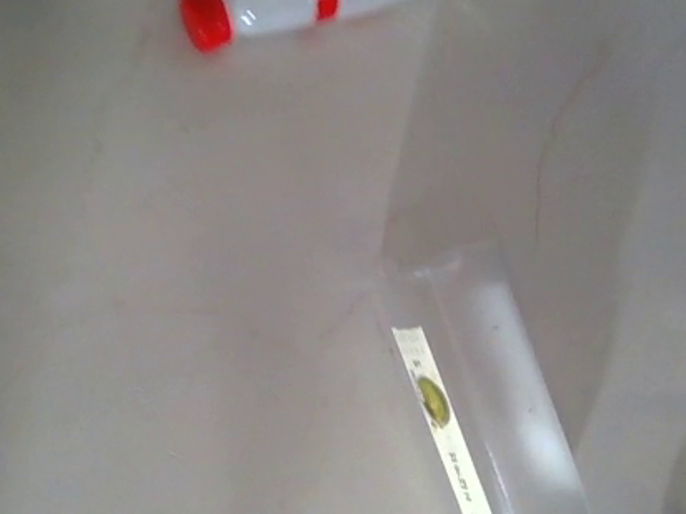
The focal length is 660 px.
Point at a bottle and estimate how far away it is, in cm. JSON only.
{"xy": [462, 338], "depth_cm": 33.9}
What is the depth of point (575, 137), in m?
0.438
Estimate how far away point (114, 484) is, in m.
0.313
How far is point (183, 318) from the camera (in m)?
0.331
